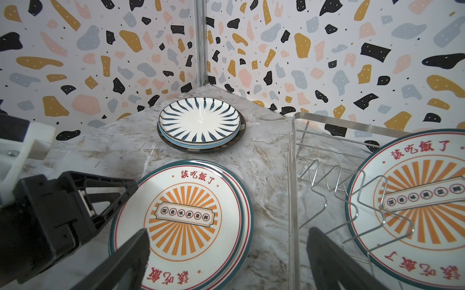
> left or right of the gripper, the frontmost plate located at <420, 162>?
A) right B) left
A) right
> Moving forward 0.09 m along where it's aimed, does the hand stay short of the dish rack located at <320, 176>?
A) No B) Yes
B) Yes
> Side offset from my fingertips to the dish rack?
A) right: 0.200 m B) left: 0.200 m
A) right: 0.200 m
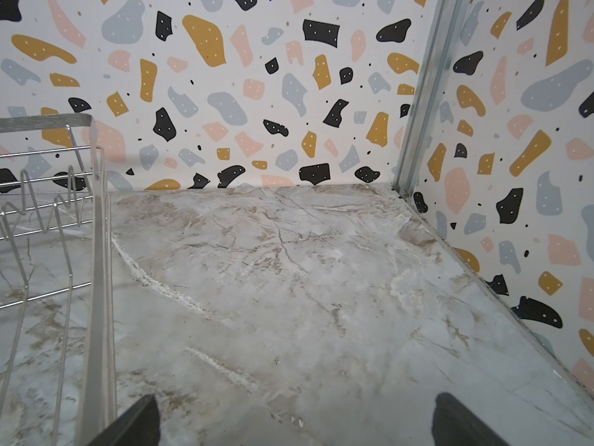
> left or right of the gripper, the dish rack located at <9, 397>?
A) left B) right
A) left
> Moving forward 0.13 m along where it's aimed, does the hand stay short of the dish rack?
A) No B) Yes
A) No
